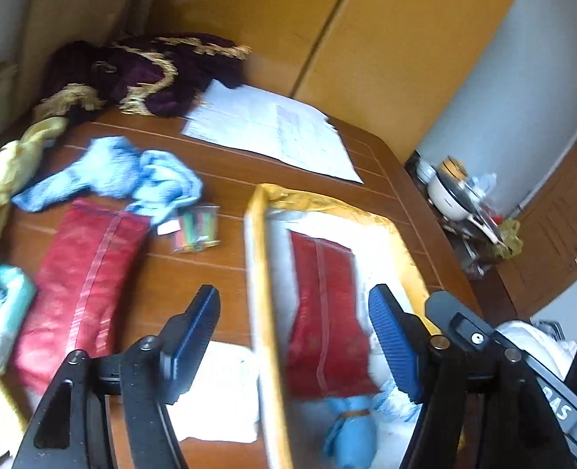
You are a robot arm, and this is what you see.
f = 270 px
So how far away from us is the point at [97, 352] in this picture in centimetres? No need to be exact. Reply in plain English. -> 13 centimetres.
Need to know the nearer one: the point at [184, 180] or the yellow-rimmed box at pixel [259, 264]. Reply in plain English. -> The yellow-rimmed box at pixel [259, 264] sits closer.
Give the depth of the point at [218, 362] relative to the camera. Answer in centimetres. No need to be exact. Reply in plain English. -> It's 17 centimetres away.
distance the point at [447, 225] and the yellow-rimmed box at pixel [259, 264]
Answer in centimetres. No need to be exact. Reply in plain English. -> Around 121 centimetres, point to point.
